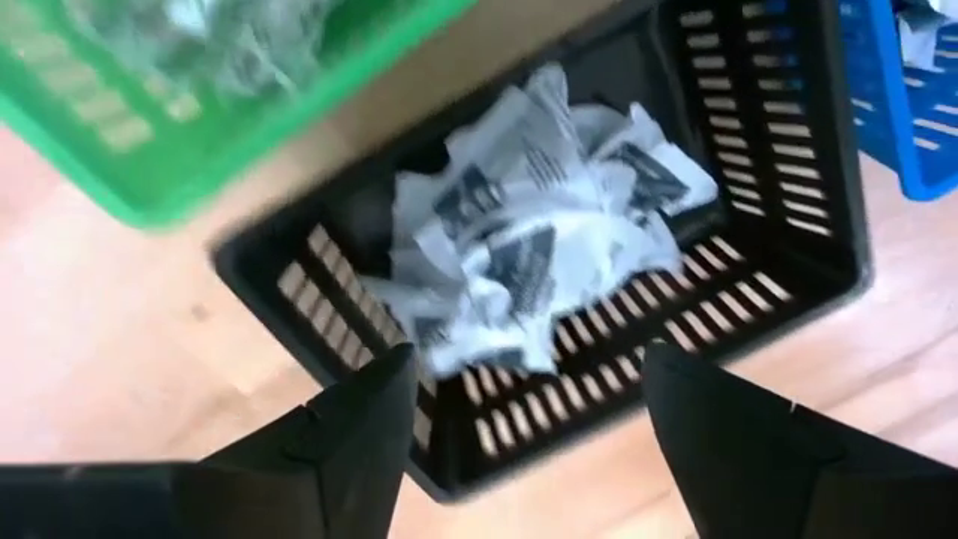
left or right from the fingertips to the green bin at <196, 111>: Left.
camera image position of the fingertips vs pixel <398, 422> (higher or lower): Higher.
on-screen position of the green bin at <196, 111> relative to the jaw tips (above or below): Above.
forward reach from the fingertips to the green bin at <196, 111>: 3.7 cm.
